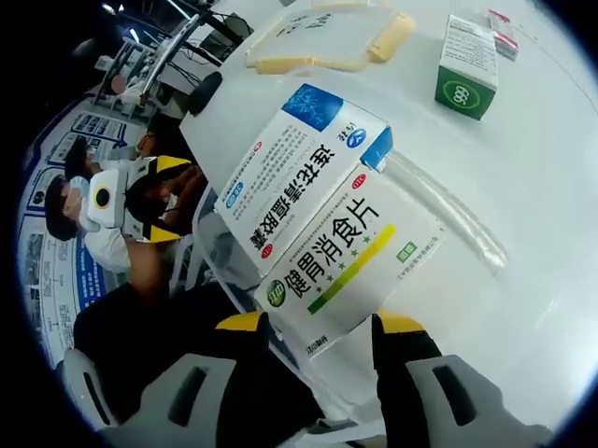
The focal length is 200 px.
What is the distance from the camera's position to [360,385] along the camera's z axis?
152 millimetres

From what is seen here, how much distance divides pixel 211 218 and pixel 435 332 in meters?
0.433

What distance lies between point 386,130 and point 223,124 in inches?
10.00

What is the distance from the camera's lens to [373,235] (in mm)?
101

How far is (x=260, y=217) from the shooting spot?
0.420ft

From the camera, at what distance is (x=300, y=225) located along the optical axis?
0.116m

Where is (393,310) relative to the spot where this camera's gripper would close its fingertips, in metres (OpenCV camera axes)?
(0.050, 0.014, 0.019)

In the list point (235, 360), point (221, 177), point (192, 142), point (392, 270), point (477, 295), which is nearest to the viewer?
point (235, 360)

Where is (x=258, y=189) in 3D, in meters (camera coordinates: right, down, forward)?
(-0.043, -0.027, 0.130)

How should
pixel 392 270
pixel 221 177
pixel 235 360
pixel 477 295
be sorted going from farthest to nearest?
pixel 221 177 → pixel 477 295 → pixel 392 270 → pixel 235 360

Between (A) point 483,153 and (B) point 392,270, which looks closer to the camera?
(B) point 392,270

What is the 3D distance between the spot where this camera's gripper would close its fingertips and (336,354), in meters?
0.077

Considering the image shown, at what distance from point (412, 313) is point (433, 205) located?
0.089m

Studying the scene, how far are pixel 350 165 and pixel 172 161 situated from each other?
0.192 meters

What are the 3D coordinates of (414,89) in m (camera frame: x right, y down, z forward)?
(0.091, -0.135, 0.142)

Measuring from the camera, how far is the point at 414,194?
144 mm

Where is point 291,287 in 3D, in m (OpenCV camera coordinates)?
(-0.018, 0.038, 0.118)

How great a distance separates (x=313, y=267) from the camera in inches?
4.45

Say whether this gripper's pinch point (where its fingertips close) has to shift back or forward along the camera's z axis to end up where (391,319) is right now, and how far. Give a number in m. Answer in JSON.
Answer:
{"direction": "back", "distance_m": 0.038}

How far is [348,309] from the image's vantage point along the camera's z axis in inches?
4.11

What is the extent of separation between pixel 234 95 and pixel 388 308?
35.2 centimetres

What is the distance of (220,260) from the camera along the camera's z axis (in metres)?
0.371

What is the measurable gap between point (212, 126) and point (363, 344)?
36.1 cm

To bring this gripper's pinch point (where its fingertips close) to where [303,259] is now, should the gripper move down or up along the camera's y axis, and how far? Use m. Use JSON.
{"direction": "up", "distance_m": 0.037}

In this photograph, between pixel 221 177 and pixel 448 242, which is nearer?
pixel 448 242

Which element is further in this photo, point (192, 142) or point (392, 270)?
point (192, 142)

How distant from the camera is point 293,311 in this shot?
117mm
